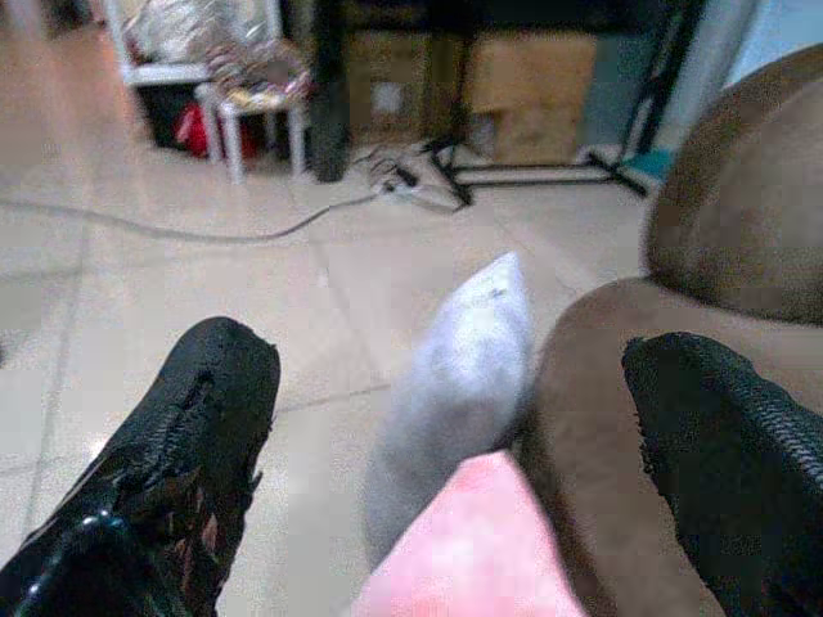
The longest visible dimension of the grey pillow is 15.8 inches.
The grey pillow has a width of 4.9 inches.
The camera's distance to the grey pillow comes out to 18.9 inches.
